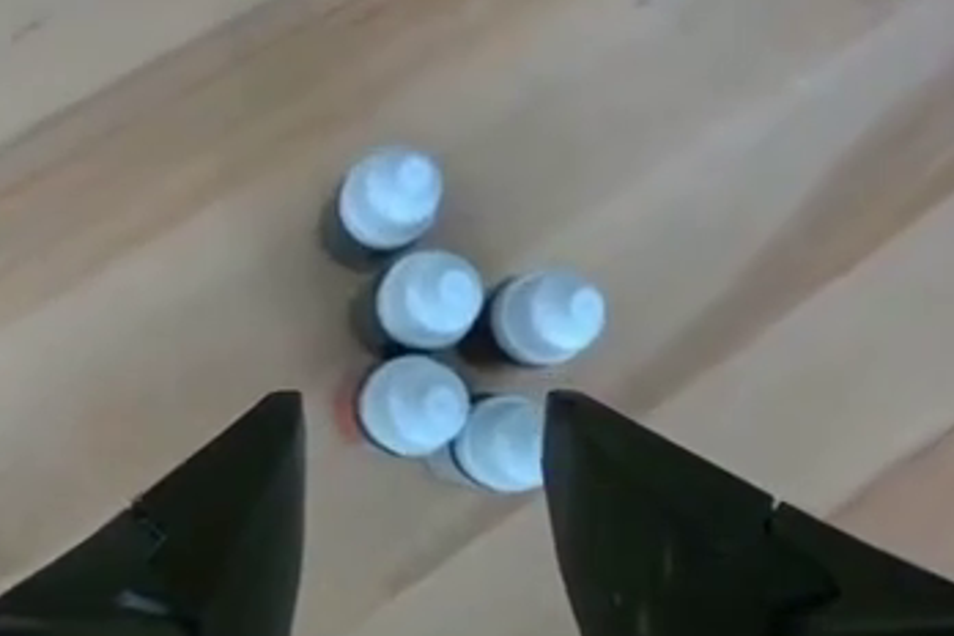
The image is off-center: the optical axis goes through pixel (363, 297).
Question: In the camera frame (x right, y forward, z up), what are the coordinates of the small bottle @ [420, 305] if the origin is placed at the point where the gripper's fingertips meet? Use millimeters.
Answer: (1, 47, 16)

